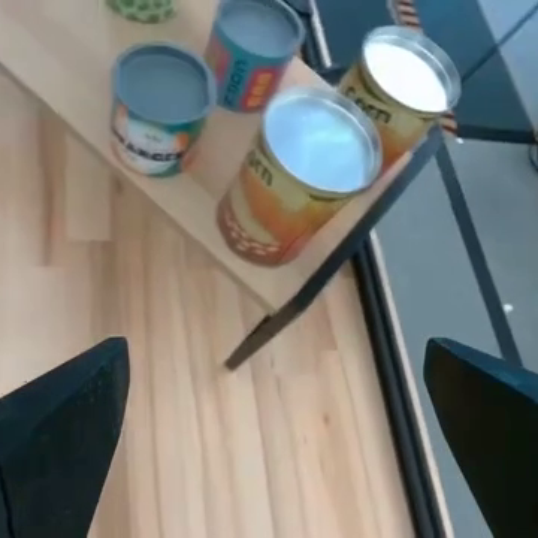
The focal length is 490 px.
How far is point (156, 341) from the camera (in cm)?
44.4
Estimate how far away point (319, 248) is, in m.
0.342
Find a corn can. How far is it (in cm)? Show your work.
Location: (399, 82)
Endpoints: (359, 60), (428, 129)
Size in the image = √((428 − 359)² + (129 − 60)²) = 98 px
True size ≈ 6.0 cm
Distance = focal length × true size ÷ size in the image = 490 × 6.0 ÷ 98 = 30.0 cm
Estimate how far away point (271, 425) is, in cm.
44.4
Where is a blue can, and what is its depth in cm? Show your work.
Location: (257, 36)
Endpoints: (211, 33), (284, 70)
Size in the image = √((284 − 211)² + (70 − 33)²) = 82 px
True size ≈ 5.7 cm
Distance = focal length × true size ÷ size in the image = 490 × 5.7 ÷ 82 = 34.1 cm
